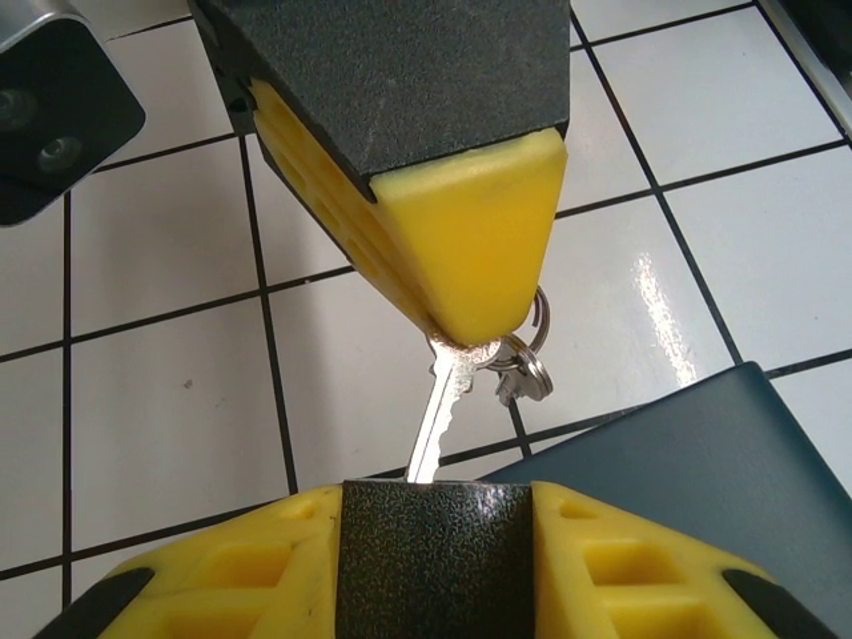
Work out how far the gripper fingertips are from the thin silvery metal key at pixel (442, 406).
roughly 0.019 m
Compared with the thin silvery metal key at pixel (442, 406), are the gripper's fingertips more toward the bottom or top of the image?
bottom
